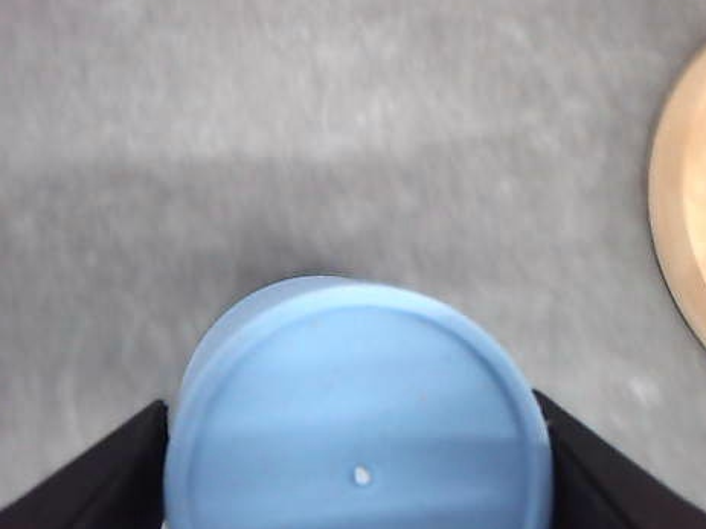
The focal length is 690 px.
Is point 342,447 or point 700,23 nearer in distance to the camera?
point 342,447

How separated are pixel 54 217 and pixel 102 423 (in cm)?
6.3

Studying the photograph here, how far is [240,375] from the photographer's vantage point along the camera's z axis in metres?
0.099

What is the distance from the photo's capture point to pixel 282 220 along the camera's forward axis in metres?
0.218

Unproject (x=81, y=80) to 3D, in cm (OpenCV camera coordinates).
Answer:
(-8.5, -5.8, 21.7)

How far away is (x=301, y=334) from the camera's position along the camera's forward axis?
101mm

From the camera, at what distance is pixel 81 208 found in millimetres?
211

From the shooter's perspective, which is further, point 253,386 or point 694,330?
point 694,330

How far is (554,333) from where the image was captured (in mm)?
224

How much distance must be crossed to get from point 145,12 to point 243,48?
0.033 m

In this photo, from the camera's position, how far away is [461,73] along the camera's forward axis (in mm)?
234

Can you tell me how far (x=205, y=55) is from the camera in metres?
0.223

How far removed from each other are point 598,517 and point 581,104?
0.577ft

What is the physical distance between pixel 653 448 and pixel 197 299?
5.95 inches

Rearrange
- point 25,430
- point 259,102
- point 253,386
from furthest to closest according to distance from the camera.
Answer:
point 259,102 → point 25,430 → point 253,386

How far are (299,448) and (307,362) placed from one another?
0.012 m

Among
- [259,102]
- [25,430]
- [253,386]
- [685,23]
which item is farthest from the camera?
[685,23]

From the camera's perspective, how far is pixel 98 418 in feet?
0.664

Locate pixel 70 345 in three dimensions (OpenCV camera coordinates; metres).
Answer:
(-0.083, 0.024, 0.205)

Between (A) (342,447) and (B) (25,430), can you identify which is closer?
(A) (342,447)

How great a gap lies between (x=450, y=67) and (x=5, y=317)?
16.1 cm

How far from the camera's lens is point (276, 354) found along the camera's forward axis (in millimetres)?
100

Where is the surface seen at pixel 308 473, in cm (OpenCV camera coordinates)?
(-0.6, 3.0, 9.9)
